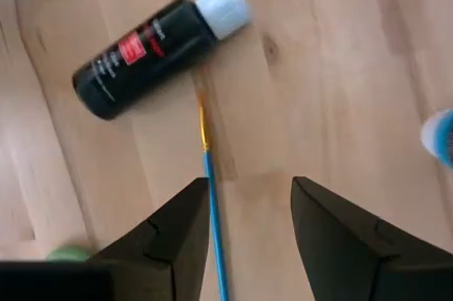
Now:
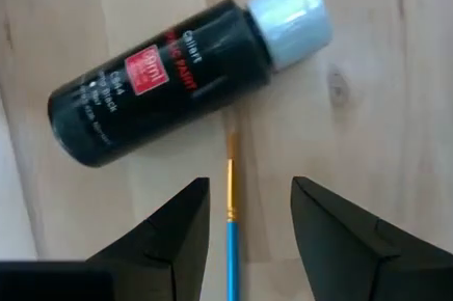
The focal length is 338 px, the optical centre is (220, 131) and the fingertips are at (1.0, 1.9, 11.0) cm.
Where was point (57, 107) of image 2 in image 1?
[79, 80]
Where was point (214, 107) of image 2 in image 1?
[182, 68]
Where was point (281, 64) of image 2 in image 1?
[221, 36]
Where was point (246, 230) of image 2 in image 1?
[218, 157]
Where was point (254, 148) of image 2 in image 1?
[216, 95]
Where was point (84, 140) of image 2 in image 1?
[99, 101]
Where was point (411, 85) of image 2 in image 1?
[322, 41]
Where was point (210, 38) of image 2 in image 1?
[170, 23]
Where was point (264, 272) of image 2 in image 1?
[234, 187]
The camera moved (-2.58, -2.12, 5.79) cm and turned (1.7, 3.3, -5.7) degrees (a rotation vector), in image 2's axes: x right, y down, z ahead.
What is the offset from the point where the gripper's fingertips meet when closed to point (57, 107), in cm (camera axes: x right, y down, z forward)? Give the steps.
In image 1: (79, 80)
Lens distortion: small
With the camera's turn undone = (79, 80) rotated by (-1.7, -3.3, 5.7) degrees = (62, 74)
Disparity in y = 74 - 107 = -33 px
Pixels from centre = 74 - 131 = -57 px
Depth = (focal length × move down - pixels from centre × move ahead) / disparity = (338 × (-2.12) - (-57) × 5.79) / (-33) = (-716.56 - (-330.03)) / (-33) = -386.53 / (-33) = 11.7 cm
Right of the camera = (x - centre x) × depth / focal length = (57 - 220) × 11.7 / 338 = -5.6 cm
Down from the camera = (y - centre y) × depth / focal length = (107 - 131) × 11.7 / 338 = -0.8 cm
From the fingertips = (right, down, depth) - fingertips = (-5.6, -0.8, 11.7) - (1.0, 1.9, 11.0) = (-6.6, -2.7, 0.7) cm
Between the fingers? no
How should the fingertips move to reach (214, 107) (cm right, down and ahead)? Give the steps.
In image 1: (182, 68)
Lens distortion: small
With the camera's turn undone = (182, 68) rotated by (-1.7, -3.3, 5.7) degrees = (168, 73)
Disparity in x = 168 - 214 = -46 px
Pixels from centre = 168 - 220 = -52 px
Depth = (focal length × move right - pixels from centre × move ahead) / disparity = (338 × (-2.58) - (-52) × 5.79) / (-46) = (-872.04 - (-301.08)) / (-46) = -570.96 / (-46) = 12.4 cm
Right of the camera = (x - centre x) × depth / focal length = (214 - 220) × 12.4 / 338 = -0.2 cm
Down from the camera = (y - centre y) × depth / focal length = (107 - 131) × 12.4 / 338 = -0.9 cm
From the fingertips = (right, down, depth) - fingertips = (-0.2, -0.9, 12.4) - (1.0, 1.9, 11.0) = (-1.2, -2.8, 1.4) cm
Between the fingers? no
